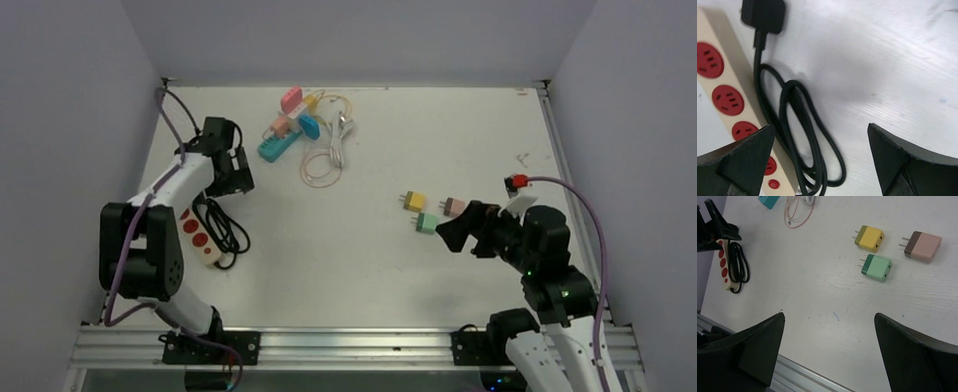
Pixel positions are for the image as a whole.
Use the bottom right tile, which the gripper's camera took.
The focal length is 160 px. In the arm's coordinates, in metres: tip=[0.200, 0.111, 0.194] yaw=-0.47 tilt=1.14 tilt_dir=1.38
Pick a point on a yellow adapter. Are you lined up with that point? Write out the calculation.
Yellow adapter: at (870, 238)
Spot straight below the gripper: (880, 321)
Gap right in the picture ≈ -0.001 m
Gap up in the picture ≈ 0.157 m
Picture right, in the arm's axes = (cos(yaw), sin(yaw)) = (cos(-0.47), sin(-0.47)) = (0.892, -0.453)
Picture up, in the arm's axes = (-sin(yaw), cos(yaw)) = (0.453, 0.892)
Move = gap right * picture right + gap up * picture up = -0.001 * (0.892, -0.453) + 0.157 * (0.453, 0.892) = (0.070, 0.140) m
New position = tip + move = (0.200, 0.111) + (0.070, 0.140) = (0.270, 0.251) m
Length of the move = sqrt(0.070^2 + 0.140^2) = 0.157 m
Lined up (within 0.02 m)? 0.157 >= 0.02, so no
